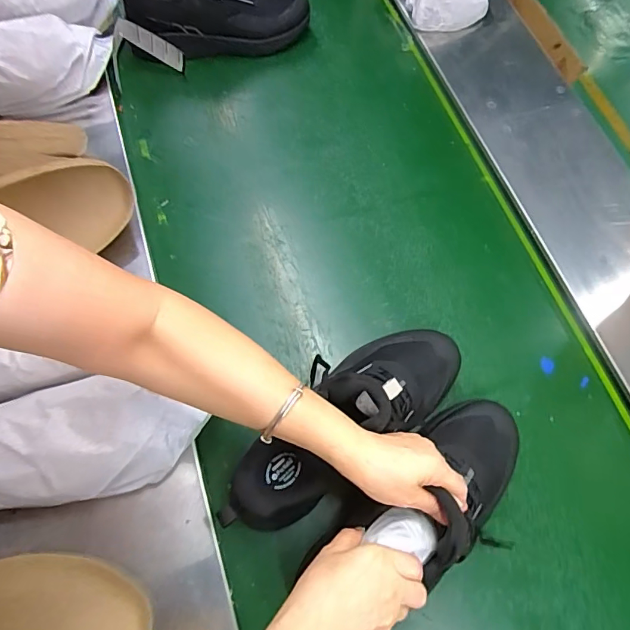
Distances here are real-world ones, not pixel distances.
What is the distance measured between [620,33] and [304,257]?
2.187 metres

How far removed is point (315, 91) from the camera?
31.05 inches

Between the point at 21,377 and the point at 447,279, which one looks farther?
the point at 447,279

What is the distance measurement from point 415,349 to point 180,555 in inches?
13.84

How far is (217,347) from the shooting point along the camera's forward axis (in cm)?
37.0

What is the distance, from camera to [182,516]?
1.718 feet

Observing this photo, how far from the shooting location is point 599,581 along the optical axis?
1.712 ft

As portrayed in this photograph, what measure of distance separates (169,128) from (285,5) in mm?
327

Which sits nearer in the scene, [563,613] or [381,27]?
[563,613]

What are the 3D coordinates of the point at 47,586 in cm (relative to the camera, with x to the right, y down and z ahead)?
(-26.1, 26.7, 47.9)

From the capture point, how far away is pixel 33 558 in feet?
1.574

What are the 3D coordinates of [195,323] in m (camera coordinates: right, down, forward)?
(-0.095, 0.006, 0.369)

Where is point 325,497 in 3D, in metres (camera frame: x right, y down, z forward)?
(0.015, 0.220, 0.546)

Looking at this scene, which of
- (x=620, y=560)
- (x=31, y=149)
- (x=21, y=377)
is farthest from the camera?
(x=31, y=149)

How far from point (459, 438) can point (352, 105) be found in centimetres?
60.4

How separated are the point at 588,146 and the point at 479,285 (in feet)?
1.080

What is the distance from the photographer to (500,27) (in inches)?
32.99

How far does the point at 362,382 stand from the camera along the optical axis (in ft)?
1.440

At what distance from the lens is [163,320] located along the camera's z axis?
353 millimetres

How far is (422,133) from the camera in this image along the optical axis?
0.759m

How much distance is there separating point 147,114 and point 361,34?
45.6cm

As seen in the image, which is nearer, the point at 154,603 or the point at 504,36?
the point at 154,603

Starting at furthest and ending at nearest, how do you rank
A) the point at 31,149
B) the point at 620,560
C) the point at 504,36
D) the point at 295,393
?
1. the point at 504,36
2. the point at 31,149
3. the point at 620,560
4. the point at 295,393
